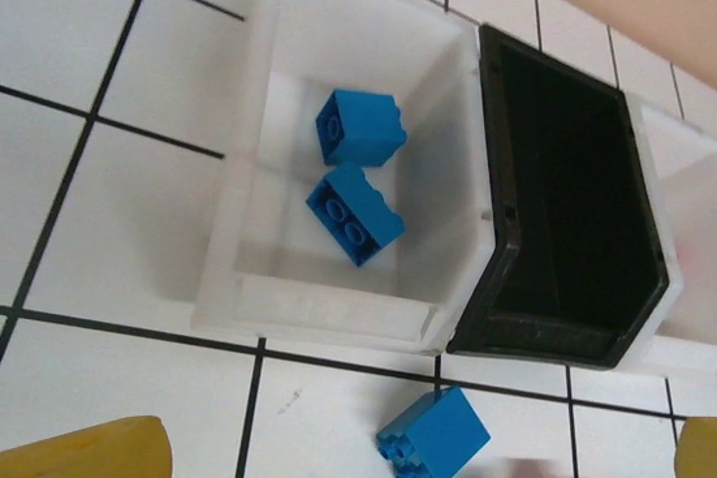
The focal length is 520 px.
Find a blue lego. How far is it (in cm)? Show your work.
Location: (437, 434)
Endpoints: (395, 472), (472, 407)
Span in the image = √((472 − 395)² + (472 − 407)²) = 101 px
Actual span ≈ 4.9 cm
Distance = focal length × actual span / span in the image = 520 × 4.9 / 101 = 25.2 cm
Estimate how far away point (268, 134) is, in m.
0.29
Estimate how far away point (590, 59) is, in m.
0.50
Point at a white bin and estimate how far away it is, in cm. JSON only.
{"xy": [328, 29], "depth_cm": 27.5}
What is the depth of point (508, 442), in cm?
29.7
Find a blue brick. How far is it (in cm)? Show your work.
Location: (351, 209)
Endpoints: (326, 176), (383, 248)
Span in the image = √((383 − 326)² + (248 − 176)²) = 92 px
Actual span ≈ 4.7 cm
Distance = focal length × actual span / span in the image = 520 × 4.7 / 92 = 26.6 cm
